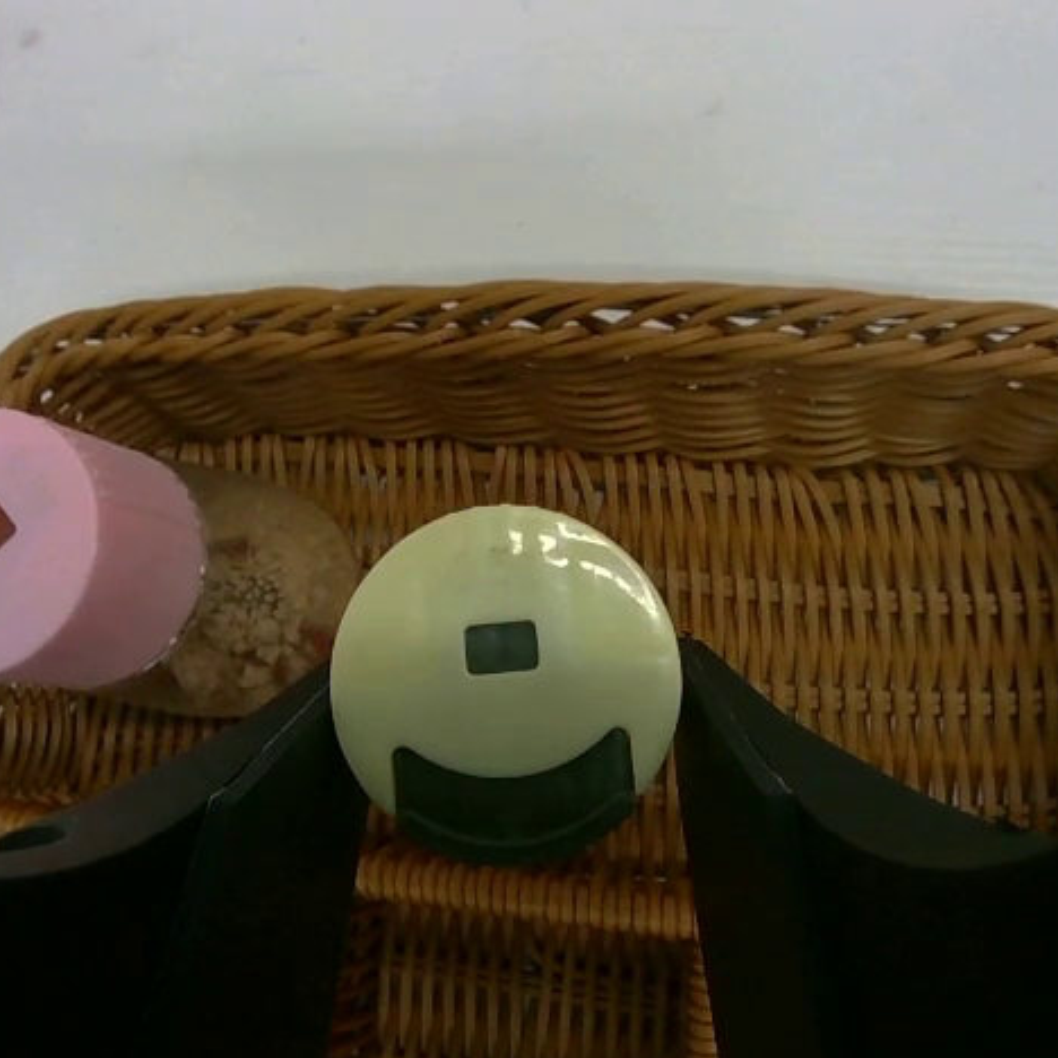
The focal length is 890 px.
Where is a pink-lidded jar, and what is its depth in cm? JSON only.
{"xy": [35, 552], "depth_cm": 14.3}
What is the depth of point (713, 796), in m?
0.112
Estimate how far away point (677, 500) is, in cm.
23.6
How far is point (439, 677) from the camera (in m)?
0.109
